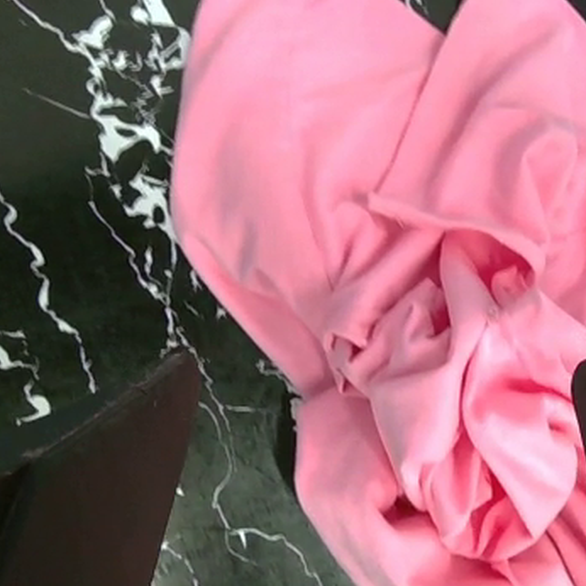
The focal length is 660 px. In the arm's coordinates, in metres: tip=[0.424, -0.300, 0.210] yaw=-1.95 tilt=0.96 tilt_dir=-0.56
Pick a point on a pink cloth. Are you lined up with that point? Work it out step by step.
Pink cloth: pixel (419, 209)
Where the gripper would land if lowered vertically: (296, 355)
Gap right in the image ≈ 0.053 m
Gap up in the image ≈ 0.070 m
Image right, in the arm's axes = (cos(yaw), sin(yaw)) = (cos(-1.95), sin(-1.95)) = (-0.370, -0.929)
Image up, in the arm's axes = (-sin(yaw), cos(yaw)) = (0.929, -0.370)
Move = gap right · image right + gap up · image up = 0.053 · (-0.370, -0.929) + 0.070 · (0.929, -0.370) = (0.045, -0.075) m
New position = tip + move = (0.424, -0.300) + (0.045, -0.075) = (0.469, -0.375) m
Distance to move = √(0.045² + (-0.075)²) = 0.087 m
Lined up (within 0.02 m)? 0.087 ≥ 0.02, so no
